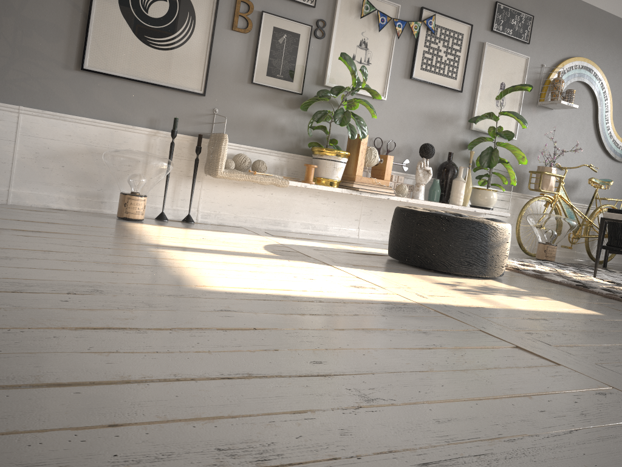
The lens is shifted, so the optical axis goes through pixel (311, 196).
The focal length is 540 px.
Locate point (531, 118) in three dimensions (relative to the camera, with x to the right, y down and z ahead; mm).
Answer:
(2160, -769, 5273)

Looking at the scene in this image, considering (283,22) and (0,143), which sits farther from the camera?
(283,22)

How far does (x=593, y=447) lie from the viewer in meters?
1.02

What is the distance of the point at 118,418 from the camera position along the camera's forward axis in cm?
86

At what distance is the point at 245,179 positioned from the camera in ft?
12.0

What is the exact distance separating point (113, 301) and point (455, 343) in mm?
999

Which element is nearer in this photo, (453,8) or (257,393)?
(257,393)

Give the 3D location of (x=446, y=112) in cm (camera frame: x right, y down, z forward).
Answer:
(121, -75, 479)

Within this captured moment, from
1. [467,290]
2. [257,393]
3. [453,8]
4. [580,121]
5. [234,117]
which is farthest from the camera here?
[580,121]

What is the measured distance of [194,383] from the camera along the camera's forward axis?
103 centimetres

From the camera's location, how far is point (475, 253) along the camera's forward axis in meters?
3.03

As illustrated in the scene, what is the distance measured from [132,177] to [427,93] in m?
2.65

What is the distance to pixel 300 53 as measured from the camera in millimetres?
4065

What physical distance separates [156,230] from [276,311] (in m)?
1.63

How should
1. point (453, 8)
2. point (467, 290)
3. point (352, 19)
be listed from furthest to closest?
1. point (453, 8)
2. point (352, 19)
3. point (467, 290)

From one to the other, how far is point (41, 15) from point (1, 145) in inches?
32.4

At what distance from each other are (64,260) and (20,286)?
0.43 meters

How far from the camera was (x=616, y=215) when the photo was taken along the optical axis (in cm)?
383

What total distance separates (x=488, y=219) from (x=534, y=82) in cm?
263

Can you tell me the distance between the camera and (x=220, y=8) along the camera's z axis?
3775 mm

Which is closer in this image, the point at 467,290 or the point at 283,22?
the point at 467,290

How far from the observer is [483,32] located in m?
4.89

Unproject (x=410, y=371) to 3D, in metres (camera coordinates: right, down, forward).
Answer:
(0.24, 0.42, 1.30)
